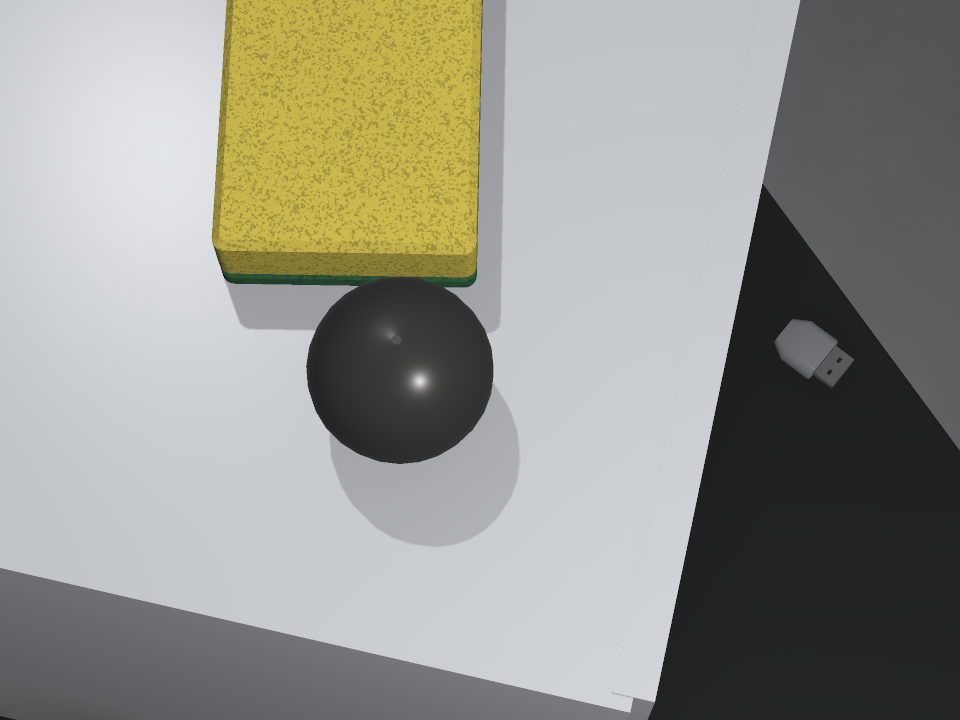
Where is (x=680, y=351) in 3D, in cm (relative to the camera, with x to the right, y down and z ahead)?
(4.8, -0.2, 52.6)

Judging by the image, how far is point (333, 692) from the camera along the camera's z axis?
57.1cm

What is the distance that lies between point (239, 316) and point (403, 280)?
2.10 inches

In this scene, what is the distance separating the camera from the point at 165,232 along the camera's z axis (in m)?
0.537

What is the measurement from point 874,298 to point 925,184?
0.309 ft

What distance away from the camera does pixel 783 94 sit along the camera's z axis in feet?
5.128

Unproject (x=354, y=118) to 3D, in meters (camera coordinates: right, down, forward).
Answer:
(-0.030, -0.057, 0.519)

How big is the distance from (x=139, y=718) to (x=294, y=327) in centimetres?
23.5

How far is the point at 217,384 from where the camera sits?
524 mm

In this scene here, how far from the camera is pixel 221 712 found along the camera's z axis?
0.657 meters

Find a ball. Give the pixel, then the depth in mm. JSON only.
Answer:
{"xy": [400, 370], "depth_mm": 481}

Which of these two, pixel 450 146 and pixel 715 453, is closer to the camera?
pixel 450 146

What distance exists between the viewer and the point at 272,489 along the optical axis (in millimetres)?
516

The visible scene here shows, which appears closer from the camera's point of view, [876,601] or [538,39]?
[538,39]

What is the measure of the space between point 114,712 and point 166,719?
0.077 ft

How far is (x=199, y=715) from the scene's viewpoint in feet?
2.216

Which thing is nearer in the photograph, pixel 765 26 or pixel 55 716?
pixel 765 26

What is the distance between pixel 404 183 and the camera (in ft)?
1.684
